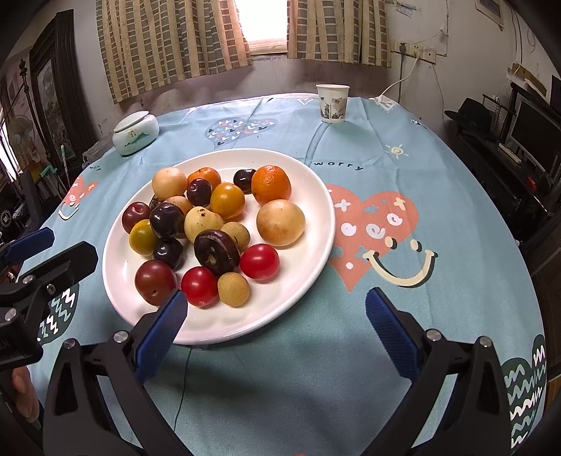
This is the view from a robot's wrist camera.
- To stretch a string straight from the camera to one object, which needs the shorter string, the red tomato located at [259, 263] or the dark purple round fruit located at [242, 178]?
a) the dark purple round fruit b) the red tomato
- b
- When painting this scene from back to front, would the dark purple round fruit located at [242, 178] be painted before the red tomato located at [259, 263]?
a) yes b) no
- a
